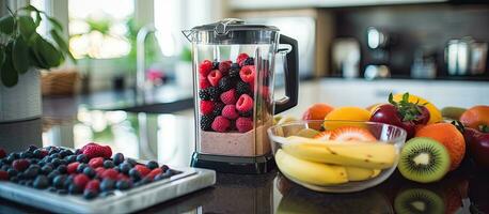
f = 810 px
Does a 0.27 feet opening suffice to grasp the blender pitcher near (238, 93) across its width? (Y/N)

N

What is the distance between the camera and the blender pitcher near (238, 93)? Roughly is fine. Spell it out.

five feet

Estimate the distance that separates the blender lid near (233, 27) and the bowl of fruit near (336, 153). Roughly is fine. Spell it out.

one foot

